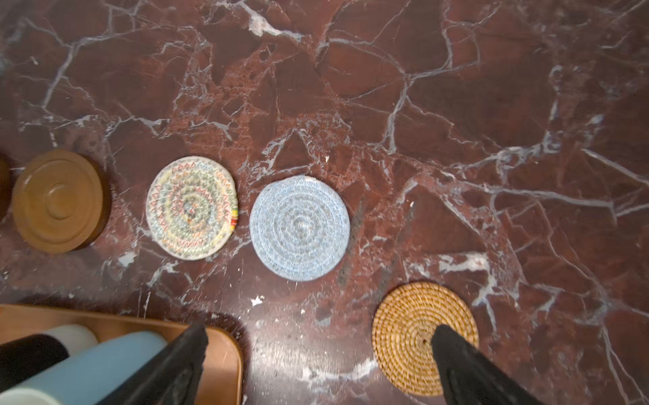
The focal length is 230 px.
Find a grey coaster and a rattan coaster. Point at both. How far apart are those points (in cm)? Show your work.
Grey coaster: at (298, 215), depth ~ 24.6 cm
Rattan coaster: at (422, 305), depth ~ 23.6 cm
Difference across the image ~ 15.5 cm
Depth difference = 24.6 - 23.6 = 1.0 cm
Straight-line distance = sqrt(difference across the image**2 + depth difference**2) = sqrt(15.5**2 + 1.0**2) = 15.5 cm
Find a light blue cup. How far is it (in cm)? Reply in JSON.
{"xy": [77, 381], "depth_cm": 16.6}
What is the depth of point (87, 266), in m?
0.27
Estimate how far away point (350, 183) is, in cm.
25.0
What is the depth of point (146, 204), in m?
0.26
